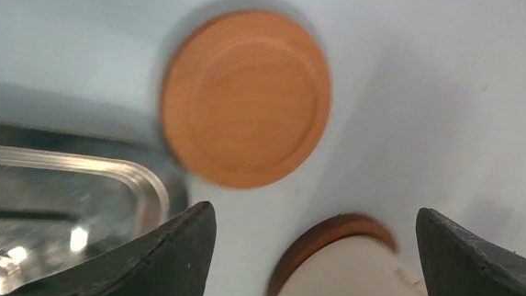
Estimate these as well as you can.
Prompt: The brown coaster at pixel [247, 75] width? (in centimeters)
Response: 9

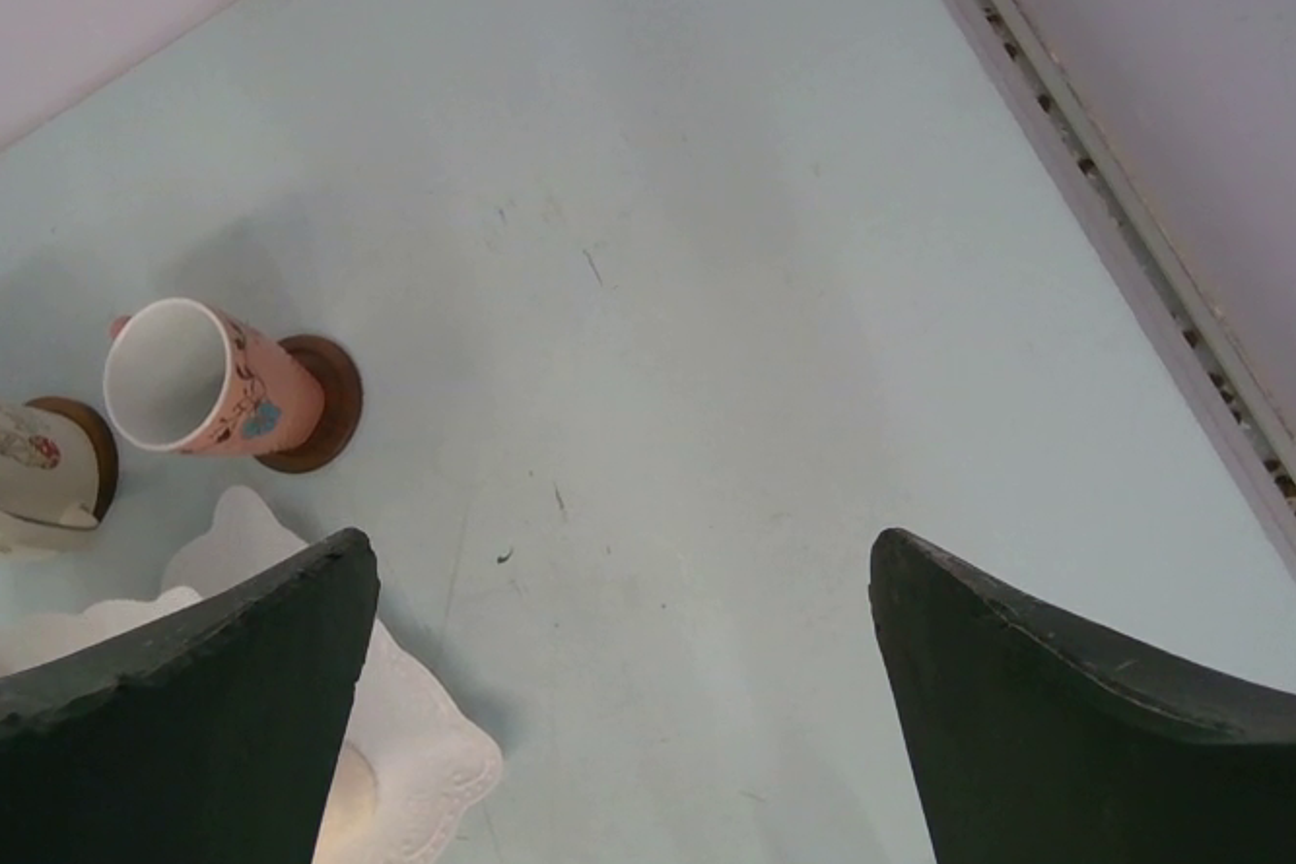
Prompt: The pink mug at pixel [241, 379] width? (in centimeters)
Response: 7

